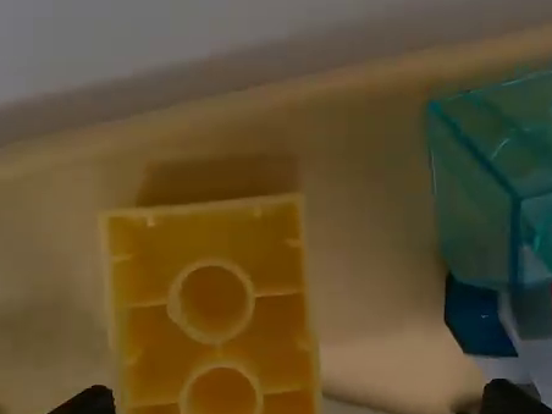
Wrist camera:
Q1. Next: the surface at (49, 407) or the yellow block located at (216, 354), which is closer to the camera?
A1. yellow block located at (216, 354)

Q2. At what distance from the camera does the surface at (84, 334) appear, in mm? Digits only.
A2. 98

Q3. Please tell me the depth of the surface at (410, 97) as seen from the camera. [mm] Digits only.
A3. 77

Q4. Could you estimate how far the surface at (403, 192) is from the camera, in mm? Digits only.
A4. 86

